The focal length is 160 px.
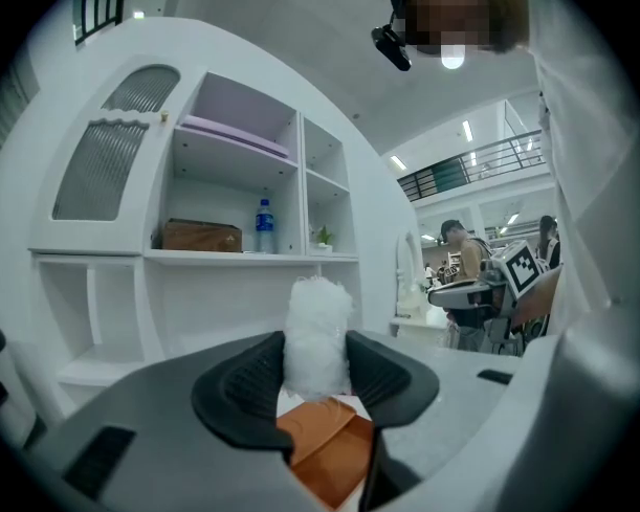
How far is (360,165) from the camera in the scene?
1227 mm

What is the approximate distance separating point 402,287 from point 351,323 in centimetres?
94.7

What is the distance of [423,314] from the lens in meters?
1.23

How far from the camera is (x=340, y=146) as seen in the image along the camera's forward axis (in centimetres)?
72.6

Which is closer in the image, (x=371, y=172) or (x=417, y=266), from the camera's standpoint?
(x=371, y=172)

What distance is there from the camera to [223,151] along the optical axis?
1.180 ft

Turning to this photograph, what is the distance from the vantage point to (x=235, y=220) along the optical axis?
54.4cm

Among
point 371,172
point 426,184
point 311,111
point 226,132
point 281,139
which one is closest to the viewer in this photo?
point 226,132

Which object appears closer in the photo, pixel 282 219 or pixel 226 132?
pixel 226 132

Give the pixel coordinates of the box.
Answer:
[332, 452]

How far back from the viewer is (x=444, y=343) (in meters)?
0.94

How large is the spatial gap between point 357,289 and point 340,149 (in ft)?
2.32

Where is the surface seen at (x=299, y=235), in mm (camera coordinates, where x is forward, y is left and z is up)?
(478, 64, 65)

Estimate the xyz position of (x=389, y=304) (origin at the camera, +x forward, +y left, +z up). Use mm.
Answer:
(1266, -594, -413)

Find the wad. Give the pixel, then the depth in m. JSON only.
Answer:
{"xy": [317, 333], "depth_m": 0.089}

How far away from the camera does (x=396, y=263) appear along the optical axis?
56.38 inches

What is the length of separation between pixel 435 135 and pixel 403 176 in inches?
56.88

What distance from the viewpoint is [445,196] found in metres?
3.16

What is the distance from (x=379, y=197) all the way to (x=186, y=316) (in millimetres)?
1578
